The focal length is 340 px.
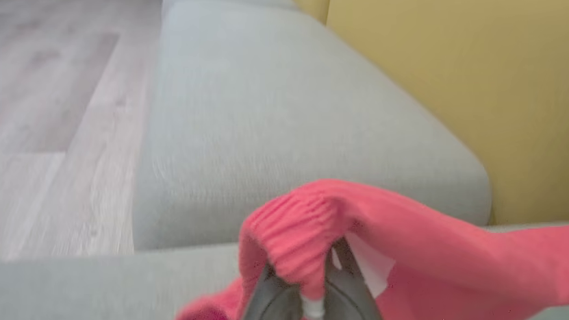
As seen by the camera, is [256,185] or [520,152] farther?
[520,152]

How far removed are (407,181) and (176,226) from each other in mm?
321

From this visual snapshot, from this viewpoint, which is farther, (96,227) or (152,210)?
(96,227)

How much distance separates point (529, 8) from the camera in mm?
544

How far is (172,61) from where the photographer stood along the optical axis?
2.401 ft

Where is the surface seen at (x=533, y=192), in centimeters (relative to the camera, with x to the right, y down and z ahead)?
(42.0, 5.2, 52.9)

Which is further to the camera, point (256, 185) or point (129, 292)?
point (256, 185)

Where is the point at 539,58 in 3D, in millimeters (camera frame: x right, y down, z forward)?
(408, -164, 519)

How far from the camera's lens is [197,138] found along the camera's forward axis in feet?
1.555

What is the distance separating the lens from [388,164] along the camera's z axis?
485mm

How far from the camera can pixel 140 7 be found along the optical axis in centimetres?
256.2

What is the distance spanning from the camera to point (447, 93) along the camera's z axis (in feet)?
2.337

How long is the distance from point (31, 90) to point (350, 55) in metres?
1.152

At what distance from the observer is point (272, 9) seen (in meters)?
1.234

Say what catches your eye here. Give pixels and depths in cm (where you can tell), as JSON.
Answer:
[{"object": "red garment", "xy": [487, 266]}, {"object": "yellow backrest", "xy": [522, 74], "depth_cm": 54.6}]

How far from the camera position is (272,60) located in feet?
2.456

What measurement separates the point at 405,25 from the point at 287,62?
1.140ft

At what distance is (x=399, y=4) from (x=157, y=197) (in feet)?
2.634
